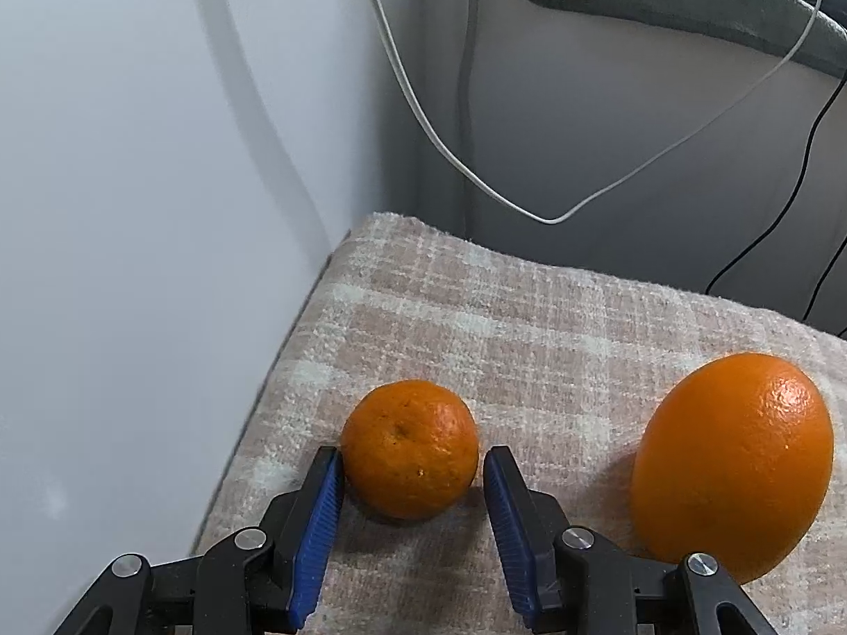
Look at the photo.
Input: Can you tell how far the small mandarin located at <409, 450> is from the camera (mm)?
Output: Roughly 105 millimetres.
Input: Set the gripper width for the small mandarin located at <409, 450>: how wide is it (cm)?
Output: Around 3.7 centimetres, I'd say.
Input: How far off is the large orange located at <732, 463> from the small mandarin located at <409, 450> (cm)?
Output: approx 8.1 centimetres
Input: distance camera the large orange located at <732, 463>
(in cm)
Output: Roughly 7.7 centimetres.
